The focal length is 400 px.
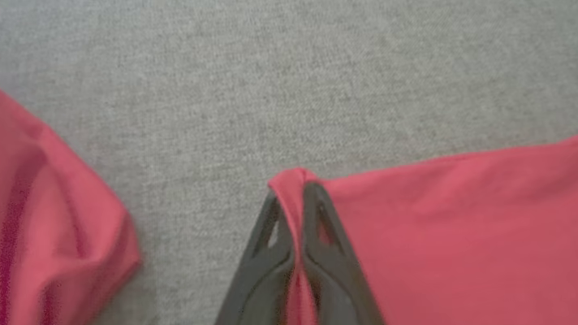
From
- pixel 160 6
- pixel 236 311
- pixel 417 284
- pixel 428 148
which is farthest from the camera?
pixel 160 6

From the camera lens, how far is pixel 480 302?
0.290 feet

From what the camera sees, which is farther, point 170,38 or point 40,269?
point 170,38

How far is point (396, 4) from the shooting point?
0.15m

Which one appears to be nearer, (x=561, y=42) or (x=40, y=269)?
(x=40, y=269)

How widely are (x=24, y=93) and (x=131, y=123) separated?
4.4 centimetres

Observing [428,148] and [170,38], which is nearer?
[428,148]

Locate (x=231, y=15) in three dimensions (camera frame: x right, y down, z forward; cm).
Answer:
(-2.2, -5.7, 15.4)

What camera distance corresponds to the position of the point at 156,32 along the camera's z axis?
15.0 centimetres

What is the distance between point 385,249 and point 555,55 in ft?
0.33

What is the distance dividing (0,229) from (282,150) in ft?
0.23

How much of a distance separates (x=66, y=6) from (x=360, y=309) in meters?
0.17

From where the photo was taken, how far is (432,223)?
10.0 centimetres

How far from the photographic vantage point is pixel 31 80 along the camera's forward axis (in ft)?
0.46

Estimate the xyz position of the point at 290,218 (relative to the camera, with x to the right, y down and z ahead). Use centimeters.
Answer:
(0.0, 1.3, 9.1)

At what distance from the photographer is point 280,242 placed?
84 mm

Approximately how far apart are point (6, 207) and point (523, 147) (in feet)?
0.42

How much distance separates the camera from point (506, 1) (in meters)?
0.15

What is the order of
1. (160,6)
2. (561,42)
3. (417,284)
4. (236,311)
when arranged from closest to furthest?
(236,311)
(417,284)
(561,42)
(160,6)

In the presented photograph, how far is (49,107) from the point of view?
131 mm

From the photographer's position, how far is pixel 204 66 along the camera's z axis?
13.8 centimetres

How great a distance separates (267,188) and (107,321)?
0.05 metres

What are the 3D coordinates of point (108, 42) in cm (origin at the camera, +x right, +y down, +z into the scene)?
(-6.7, -4.5, 14.8)
